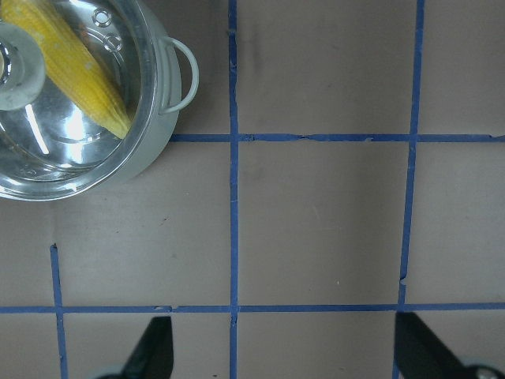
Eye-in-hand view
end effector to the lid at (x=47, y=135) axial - 28.1cm
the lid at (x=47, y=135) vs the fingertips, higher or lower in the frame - higher
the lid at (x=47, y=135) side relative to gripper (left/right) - left
